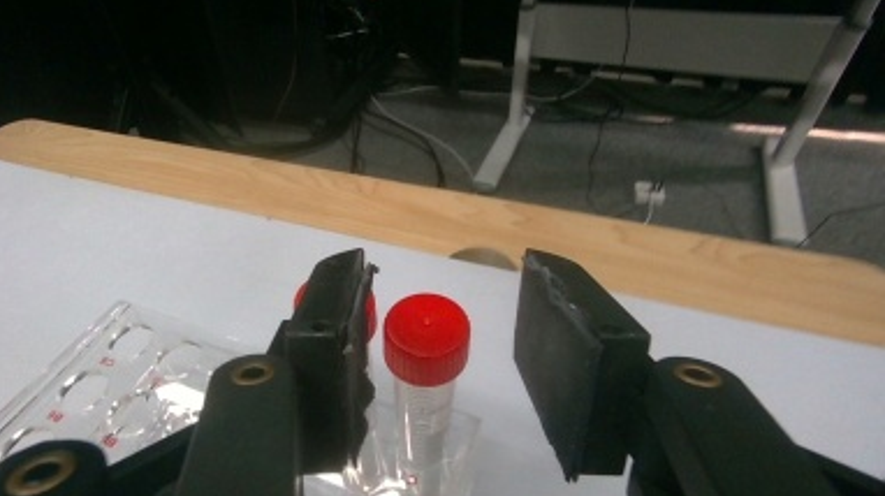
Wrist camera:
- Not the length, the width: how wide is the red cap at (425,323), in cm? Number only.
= 1.9
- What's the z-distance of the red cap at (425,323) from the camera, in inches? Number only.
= 4.7
